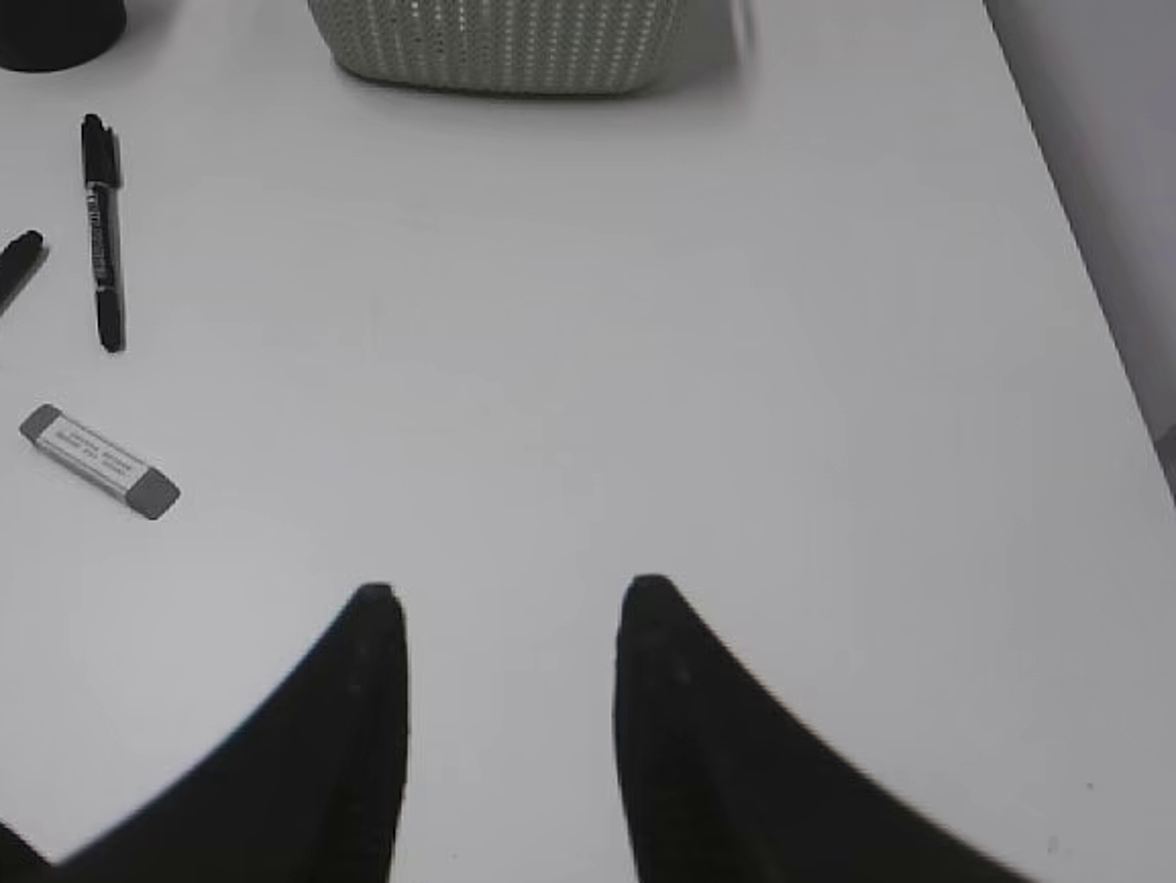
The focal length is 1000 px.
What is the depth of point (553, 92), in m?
0.484
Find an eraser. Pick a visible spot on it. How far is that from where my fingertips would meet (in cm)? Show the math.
Where the fingertips would meet: pixel (517, 661), depth ~ 12.1 cm
Eraser: pixel (98, 463), depth ~ 35.5 cm
Forward = object depth - fingertip depth = 35.5 - 12.1 = 23.4 cm
Right of the fingertips ~ -15.0 cm
Down from the fingertips ~ -2.1 cm
Distance = sqrt(forward**2 + right**2 + down**2) = sqrt(23.4**2 + (-15.0)**2 + (-2.1)**2) = 27.9 cm
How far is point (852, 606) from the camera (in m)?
0.350
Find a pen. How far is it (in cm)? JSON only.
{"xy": [104, 229], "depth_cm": 42.2}
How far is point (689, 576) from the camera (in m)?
0.353
